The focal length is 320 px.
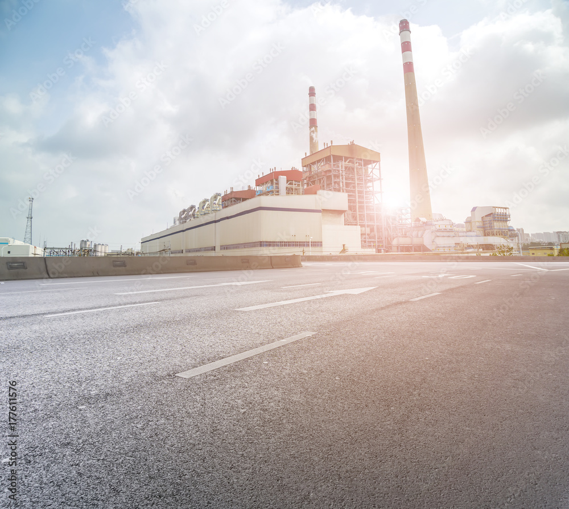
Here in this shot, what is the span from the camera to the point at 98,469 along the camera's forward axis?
123cm

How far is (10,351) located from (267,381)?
7.91ft

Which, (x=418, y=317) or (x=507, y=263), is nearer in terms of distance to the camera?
(x=418, y=317)

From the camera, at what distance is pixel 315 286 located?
26.8 feet

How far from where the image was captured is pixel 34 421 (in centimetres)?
160

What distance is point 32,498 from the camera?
1070 millimetres

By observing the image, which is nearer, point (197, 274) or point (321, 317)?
point (321, 317)

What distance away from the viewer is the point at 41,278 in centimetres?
1184

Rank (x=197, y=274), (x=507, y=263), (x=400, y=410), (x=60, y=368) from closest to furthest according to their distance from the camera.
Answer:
1. (x=400, y=410)
2. (x=60, y=368)
3. (x=197, y=274)
4. (x=507, y=263)

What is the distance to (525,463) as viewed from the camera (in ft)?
4.32

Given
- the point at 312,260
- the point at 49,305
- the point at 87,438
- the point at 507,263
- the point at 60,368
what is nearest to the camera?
the point at 87,438

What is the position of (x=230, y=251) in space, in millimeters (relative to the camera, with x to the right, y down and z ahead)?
(-10145, -584, 59781)

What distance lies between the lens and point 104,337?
331 cm

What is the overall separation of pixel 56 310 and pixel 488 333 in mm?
5884

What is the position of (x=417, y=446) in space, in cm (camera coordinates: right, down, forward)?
(59, 86, 143)

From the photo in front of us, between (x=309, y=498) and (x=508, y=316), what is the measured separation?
449 cm

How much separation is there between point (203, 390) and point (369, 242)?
6825cm

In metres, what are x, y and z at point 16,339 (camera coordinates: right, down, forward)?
(-2.72, 0.86, 3.24)

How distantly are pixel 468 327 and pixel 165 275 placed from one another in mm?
12065

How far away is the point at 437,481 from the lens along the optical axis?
1214 millimetres

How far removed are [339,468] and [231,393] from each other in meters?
0.88

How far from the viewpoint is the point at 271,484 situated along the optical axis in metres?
1.18

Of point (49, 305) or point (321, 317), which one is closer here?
point (321, 317)
